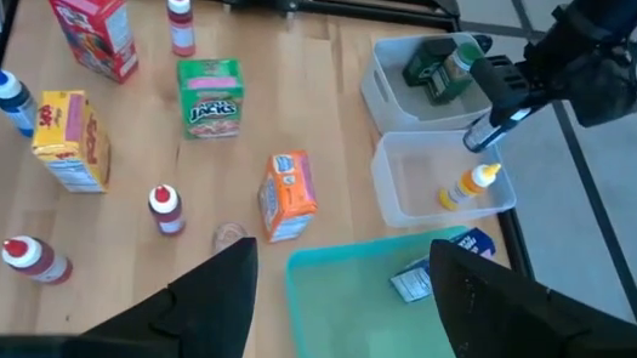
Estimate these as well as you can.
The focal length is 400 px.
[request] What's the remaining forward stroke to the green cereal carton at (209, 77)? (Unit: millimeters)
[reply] About 366 millimeters along the axis.
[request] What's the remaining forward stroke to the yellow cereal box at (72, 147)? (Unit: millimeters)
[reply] About 280 millimeters along the axis.
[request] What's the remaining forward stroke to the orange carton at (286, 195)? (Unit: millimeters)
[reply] About 288 millimeters along the axis.
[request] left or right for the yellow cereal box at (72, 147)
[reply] Hmm, left.
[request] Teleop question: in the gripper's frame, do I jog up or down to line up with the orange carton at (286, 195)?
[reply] Shift down.
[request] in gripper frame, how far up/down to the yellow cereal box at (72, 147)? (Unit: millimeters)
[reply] Go 42 millimeters down.
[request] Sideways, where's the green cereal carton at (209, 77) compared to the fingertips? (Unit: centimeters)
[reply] That's 12.7 centimeters to the left.
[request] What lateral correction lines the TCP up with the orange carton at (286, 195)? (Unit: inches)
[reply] From here, 1.4 inches to the left.
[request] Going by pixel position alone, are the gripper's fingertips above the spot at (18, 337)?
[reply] Yes.
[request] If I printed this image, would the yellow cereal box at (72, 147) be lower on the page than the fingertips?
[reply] No.
